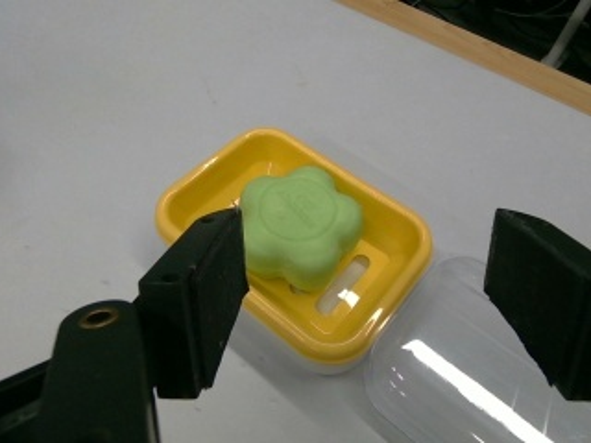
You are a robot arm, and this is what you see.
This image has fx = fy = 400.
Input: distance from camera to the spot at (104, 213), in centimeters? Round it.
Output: 25 centimeters.
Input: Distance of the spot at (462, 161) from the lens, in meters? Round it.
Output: 0.28 meters.
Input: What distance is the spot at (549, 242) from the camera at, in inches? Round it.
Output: 3 inches.
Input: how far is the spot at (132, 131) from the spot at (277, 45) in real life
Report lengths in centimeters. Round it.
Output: 15 centimeters.
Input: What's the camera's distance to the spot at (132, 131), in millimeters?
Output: 293 millimeters.
